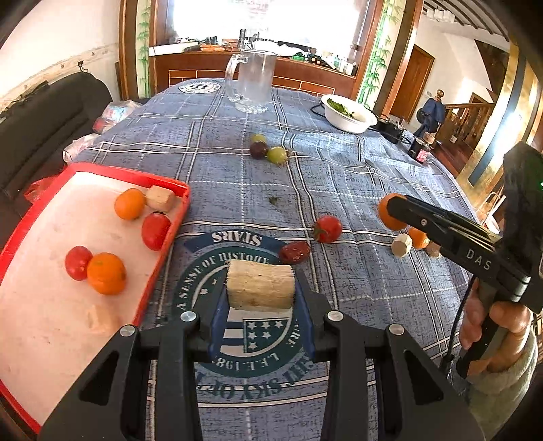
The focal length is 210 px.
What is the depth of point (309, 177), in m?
0.29
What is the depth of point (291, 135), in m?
0.33
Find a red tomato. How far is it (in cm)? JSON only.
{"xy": [326, 229], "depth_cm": 20.1}
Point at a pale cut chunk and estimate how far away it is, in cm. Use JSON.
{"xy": [259, 284], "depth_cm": 10.3}
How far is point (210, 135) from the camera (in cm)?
31.1
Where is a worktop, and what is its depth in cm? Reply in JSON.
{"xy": [339, 176], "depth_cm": 29.6}
